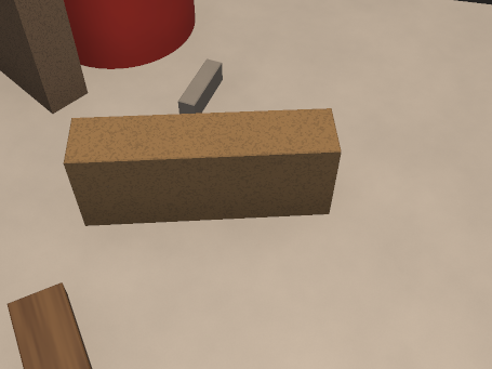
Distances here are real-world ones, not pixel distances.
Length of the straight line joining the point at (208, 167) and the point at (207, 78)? roughly 5.2 inches
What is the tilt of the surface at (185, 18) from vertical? roughly 0°
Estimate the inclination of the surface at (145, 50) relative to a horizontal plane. roughly 90°
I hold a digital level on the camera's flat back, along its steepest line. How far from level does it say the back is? roughly 39°
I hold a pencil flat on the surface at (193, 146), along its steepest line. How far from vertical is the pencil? roughly 90°
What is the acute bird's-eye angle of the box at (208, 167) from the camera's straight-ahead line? roughly 86°
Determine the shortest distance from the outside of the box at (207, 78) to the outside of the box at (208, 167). roughly 2.2 inches
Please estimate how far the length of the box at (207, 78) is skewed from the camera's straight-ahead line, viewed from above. roughly 21°
